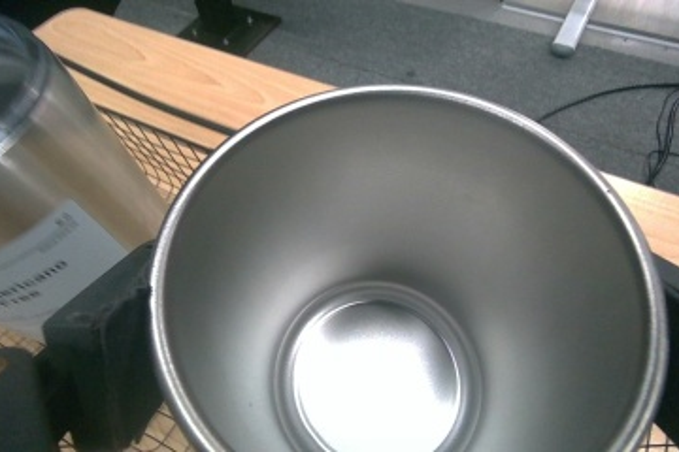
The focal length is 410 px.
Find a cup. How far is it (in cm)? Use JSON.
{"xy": [393, 283], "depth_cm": 11.4}
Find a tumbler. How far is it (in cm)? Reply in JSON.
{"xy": [14, 189], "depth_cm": 11.7}
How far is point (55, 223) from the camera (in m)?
0.132
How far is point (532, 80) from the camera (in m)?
1.259
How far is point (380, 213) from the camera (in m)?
0.100
